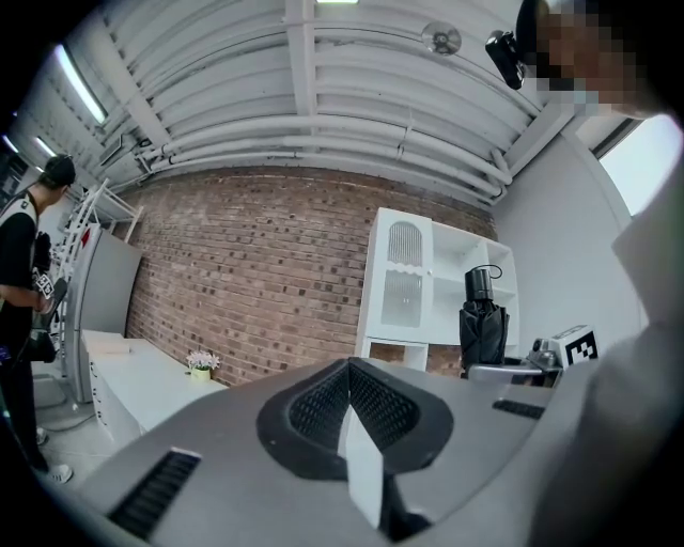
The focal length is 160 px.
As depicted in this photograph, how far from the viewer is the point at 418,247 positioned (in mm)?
746

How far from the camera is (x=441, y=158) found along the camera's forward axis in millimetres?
1028

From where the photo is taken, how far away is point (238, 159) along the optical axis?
1186mm

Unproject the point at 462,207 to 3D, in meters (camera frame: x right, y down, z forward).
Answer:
(1.105, -0.610, 1.238)

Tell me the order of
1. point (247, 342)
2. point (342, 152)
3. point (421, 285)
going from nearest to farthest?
point (421, 285) < point (247, 342) < point (342, 152)

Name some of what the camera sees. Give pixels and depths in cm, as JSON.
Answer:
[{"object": "umbrella", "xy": [484, 319], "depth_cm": 17.5}]

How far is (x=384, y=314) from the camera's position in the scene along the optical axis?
65.4 centimetres

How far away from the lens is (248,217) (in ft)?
3.598

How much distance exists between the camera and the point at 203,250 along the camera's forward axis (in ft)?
3.310

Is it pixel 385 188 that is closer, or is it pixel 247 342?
pixel 247 342

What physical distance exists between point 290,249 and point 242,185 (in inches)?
32.76

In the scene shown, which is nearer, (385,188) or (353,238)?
(353,238)

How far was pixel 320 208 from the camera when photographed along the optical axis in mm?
1139

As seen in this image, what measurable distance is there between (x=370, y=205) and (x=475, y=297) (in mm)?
1118

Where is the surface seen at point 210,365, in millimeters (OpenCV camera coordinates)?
(-808, 564, 733)

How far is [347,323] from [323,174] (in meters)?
1.195

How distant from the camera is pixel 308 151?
1.107 metres

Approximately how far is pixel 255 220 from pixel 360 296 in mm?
938
